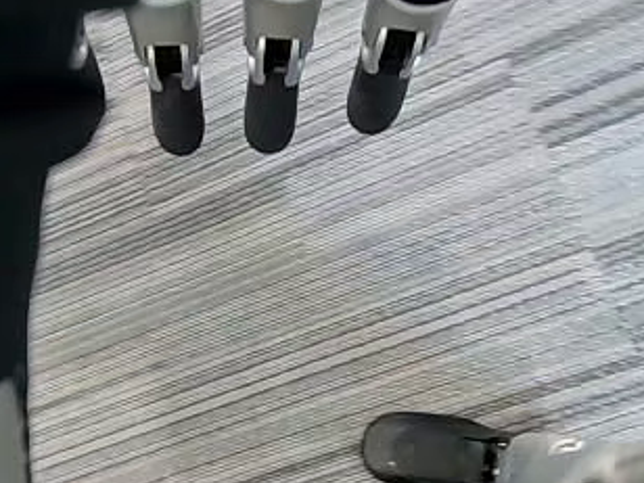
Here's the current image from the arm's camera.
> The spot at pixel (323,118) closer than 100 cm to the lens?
yes
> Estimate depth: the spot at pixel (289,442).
53.9 cm
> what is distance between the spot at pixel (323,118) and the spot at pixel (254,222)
11.4 cm
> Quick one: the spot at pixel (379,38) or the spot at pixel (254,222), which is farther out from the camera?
the spot at pixel (254,222)
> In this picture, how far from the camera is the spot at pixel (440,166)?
58.1 cm
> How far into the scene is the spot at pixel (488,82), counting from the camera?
59.2 cm
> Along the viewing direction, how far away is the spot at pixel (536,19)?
60.0 cm
